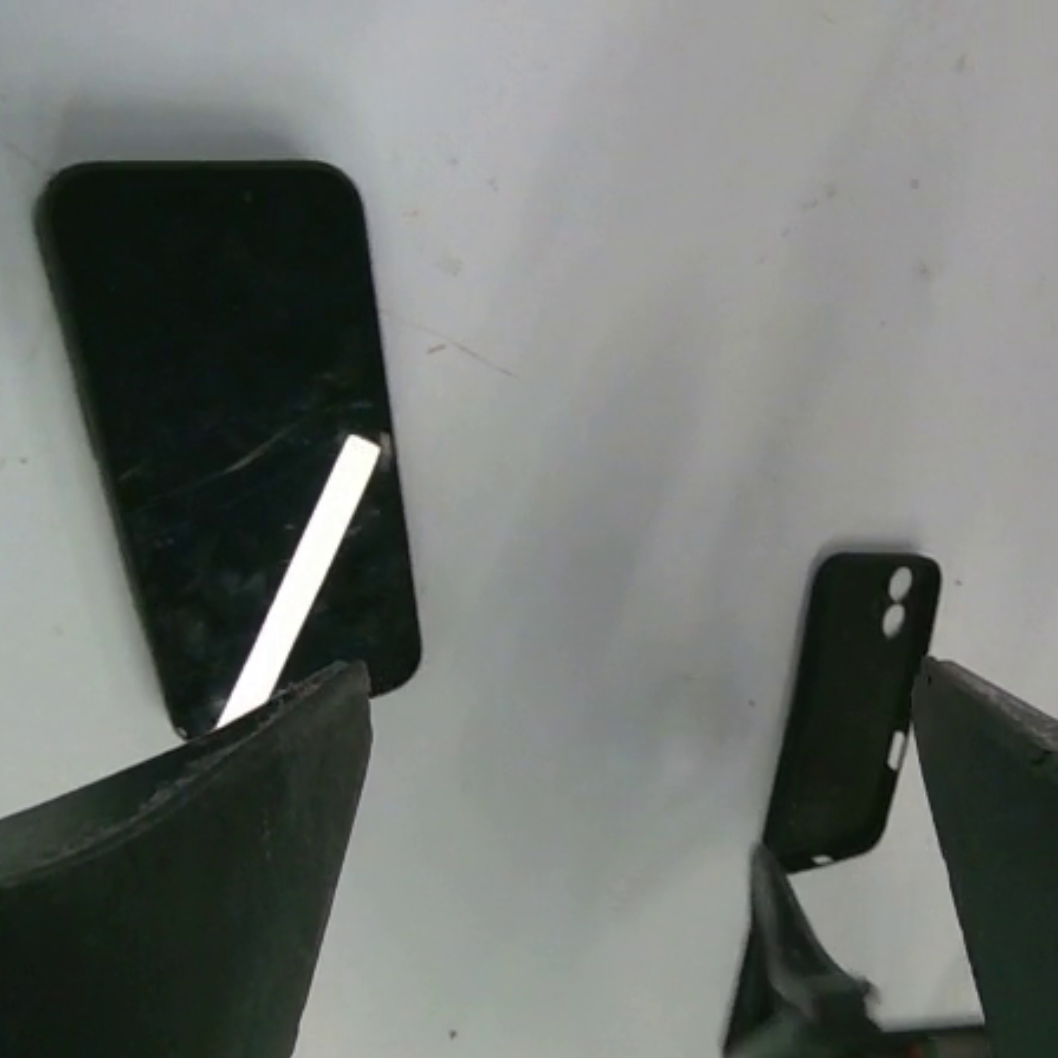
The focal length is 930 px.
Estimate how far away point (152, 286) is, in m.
0.211
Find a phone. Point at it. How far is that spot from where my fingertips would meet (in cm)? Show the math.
Where the fingertips would meet: at (643, 667), depth: about 14.9 cm
Phone: at (211, 282), depth: about 21.8 cm
Ahead = object depth - fingertip depth = 21.8 - 14.9 = 6.9 cm
Right of the fingertips: about -10.4 cm
Down from the fingertips: about -8.3 cm
Total distance = sqrt(ahead^2 + right^2 + down^2) = sqrt(6.9^2 + (-10.4)^2 + (-8.3)^2) = 15.0 cm
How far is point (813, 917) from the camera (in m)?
0.446
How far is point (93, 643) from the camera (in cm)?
23.6
